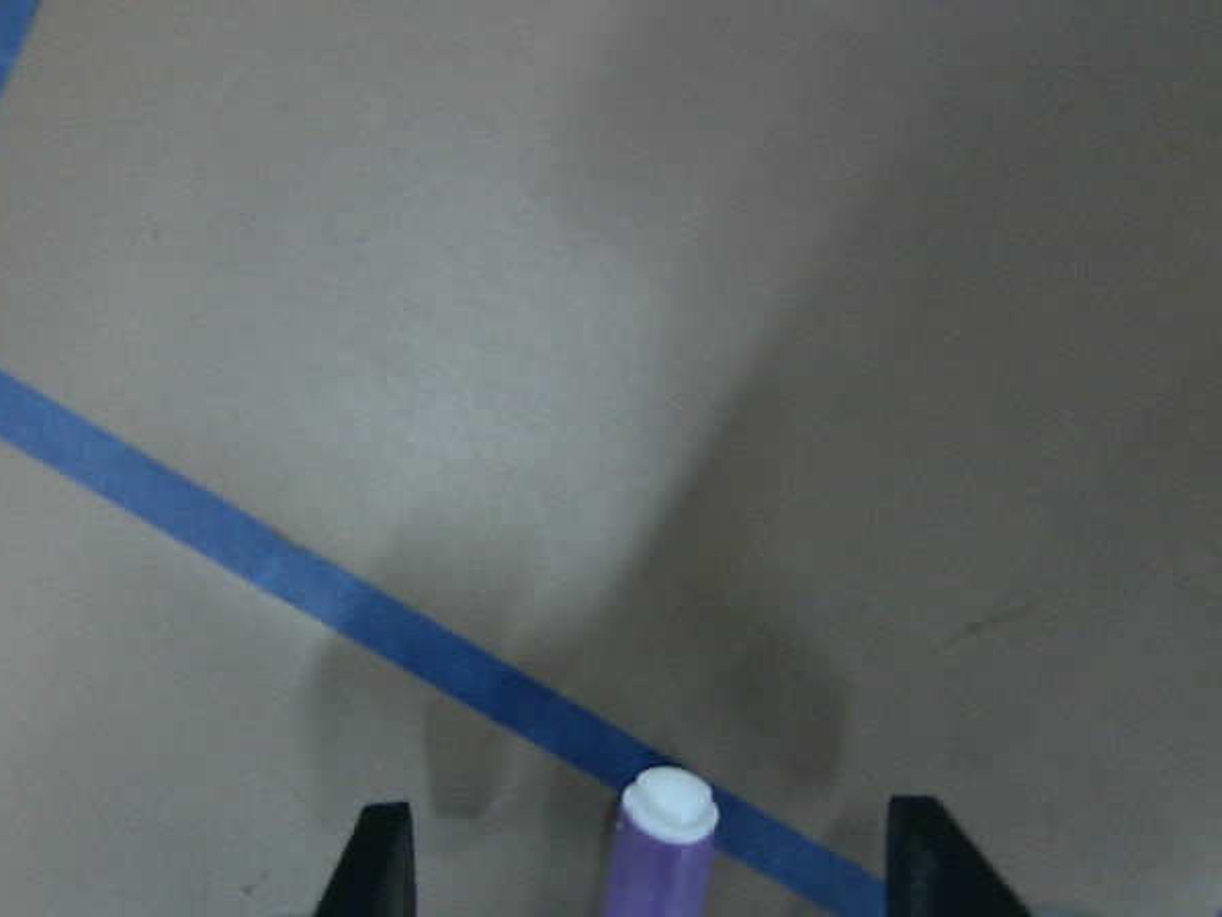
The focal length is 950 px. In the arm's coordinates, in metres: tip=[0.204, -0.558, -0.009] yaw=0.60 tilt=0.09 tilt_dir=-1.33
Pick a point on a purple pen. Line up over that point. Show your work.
Purple pen: at (660, 868)
Where the gripper would land: (646, 835)
Gap right in the image ~ 0.002 m
Gap up in the image ~ 0.001 m
Image right, in the arm's axes = (cos(yaw), sin(yaw)) = (cos(0.60), sin(0.60)) = (0.825, 0.565)
Image up, in the arm's axes = (-sin(yaw), cos(yaw)) = (-0.565, 0.825)
Move = gap right * image right + gap up * image up = 0.002 * (0.825, 0.565) + 0.001 * (-0.565, 0.825) = (0.001, 0.002) m
New position = tip + move = (0.204, -0.558) + (0.001, 0.002) = (0.205, -0.556) m
Length of the move = sqrt(0.001**2 + 0.002**2) = 0.002 m
Lined up to begin with (within 0.02 m)? 0.002 < 0.02, so yes
